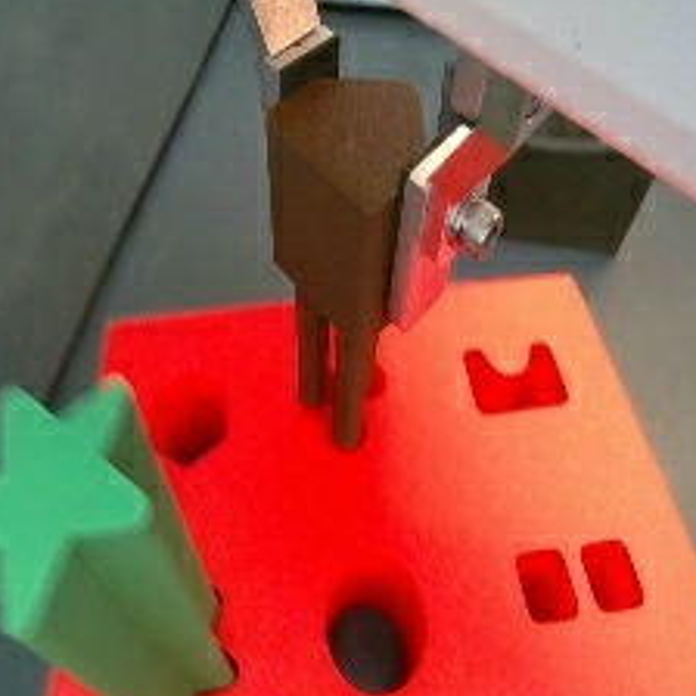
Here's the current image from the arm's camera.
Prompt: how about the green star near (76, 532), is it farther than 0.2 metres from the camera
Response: no

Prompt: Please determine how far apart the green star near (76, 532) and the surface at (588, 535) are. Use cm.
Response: about 17.7 centimetres

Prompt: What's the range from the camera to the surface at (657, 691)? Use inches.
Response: about 6.5 inches

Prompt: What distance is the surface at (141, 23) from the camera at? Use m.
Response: about 0.363 metres

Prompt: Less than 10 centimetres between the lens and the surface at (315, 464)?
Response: no

